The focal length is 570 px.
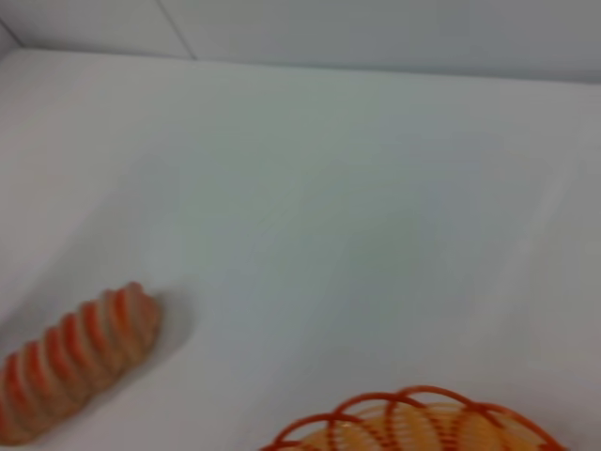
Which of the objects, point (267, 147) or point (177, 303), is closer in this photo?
point (177, 303)

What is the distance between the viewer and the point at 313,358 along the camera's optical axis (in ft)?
1.112

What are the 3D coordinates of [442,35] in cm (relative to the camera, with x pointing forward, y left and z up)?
(40.5, -9.6, 13.5)

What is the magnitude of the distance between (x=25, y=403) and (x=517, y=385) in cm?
30.3

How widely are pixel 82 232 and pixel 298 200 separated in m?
0.208

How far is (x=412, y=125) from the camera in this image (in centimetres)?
42.0

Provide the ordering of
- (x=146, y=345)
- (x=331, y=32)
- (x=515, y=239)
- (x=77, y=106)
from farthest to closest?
(x=77, y=106) > (x=331, y=32) > (x=146, y=345) > (x=515, y=239)

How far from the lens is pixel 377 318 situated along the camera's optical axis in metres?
0.337

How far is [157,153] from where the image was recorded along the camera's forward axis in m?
0.528

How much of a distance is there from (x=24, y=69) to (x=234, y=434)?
643 millimetres

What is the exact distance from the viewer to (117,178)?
1.736 feet

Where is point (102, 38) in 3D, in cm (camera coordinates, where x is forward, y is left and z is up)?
(66.8, 23.7, 21.8)

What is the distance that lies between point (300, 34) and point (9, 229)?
330 mm

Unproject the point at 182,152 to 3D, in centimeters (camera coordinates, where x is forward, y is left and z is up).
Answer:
(51.4, 11.2, 6.7)

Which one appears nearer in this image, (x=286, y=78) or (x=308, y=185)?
(x=308, y=185)

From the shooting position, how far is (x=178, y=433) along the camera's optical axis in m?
0.345

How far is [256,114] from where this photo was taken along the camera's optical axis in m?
0.503

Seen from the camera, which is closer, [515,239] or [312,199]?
[515,239]

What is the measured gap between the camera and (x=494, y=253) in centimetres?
33.3

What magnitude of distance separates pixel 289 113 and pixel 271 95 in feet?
0.123

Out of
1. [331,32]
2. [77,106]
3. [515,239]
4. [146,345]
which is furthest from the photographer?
[77,106]

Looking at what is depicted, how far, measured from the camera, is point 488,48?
39.5 cm

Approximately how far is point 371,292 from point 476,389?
0.280ft
